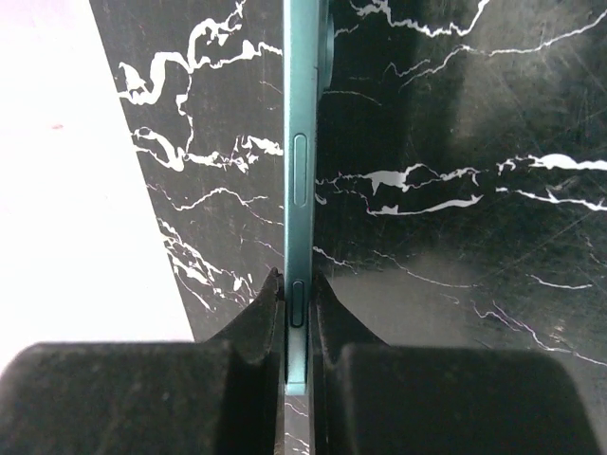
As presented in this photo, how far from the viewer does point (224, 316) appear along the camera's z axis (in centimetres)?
26.3

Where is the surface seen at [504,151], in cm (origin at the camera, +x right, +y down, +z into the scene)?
(6.0, -2.4, 11.1)

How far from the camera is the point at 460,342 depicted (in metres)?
0.15

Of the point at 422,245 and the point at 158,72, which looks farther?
the point at 158,72

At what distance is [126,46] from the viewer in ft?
0.67

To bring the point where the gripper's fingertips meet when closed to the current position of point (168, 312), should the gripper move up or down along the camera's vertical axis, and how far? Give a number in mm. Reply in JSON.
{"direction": "down", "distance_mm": 47}

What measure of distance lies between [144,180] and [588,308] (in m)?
0.25

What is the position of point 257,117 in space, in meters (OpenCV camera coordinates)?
(-0.021, -0.051, 0.165)

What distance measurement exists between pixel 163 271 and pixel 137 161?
0.291 feet

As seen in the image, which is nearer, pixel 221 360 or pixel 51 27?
pixel 221 360

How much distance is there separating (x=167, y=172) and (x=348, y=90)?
0.14m

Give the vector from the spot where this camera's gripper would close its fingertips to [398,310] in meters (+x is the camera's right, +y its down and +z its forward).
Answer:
(0.043, 0.015, 0.012)

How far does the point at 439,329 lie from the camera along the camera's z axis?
0.15m

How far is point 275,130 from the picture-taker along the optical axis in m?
0.16

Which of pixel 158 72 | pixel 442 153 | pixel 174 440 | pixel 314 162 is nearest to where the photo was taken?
pixel 174 440

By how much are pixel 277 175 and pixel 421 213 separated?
6.9 cm

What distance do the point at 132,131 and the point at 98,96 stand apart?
27 millimetres

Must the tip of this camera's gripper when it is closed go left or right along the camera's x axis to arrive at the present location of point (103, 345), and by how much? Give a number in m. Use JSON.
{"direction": "left", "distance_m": 0.017}

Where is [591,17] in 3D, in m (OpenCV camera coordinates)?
(0.068, -0.051, 0.088)

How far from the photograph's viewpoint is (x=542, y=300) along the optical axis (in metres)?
0.12

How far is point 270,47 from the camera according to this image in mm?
146

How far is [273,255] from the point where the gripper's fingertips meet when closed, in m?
0.05

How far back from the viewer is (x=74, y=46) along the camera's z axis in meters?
0.21

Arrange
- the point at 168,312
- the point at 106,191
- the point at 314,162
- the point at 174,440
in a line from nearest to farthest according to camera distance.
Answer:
1. the point at 174,440
2. the point at 314,162
3. the point at 106,191
4. the point at 168,312

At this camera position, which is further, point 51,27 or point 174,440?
point 51,27

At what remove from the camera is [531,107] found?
10.2 centimetres
